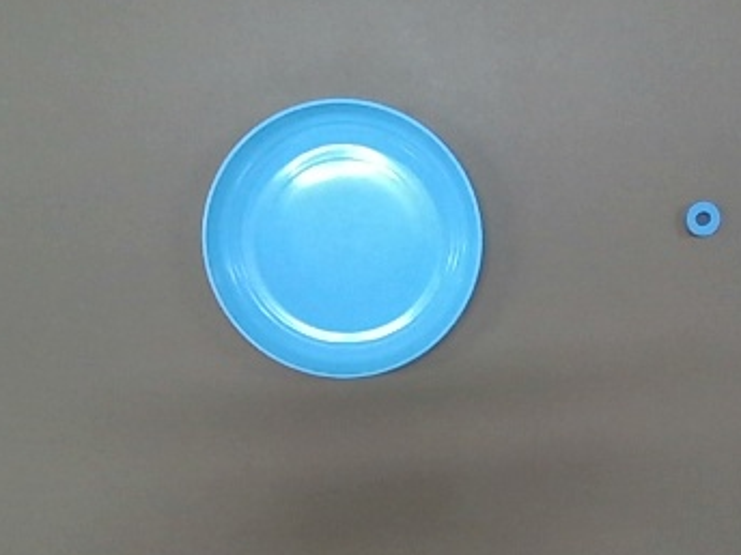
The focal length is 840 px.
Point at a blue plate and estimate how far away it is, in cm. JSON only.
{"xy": [343, 235], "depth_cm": 60.8}
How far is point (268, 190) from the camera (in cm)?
60.2
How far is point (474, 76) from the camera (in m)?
0.598
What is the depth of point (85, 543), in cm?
64.7
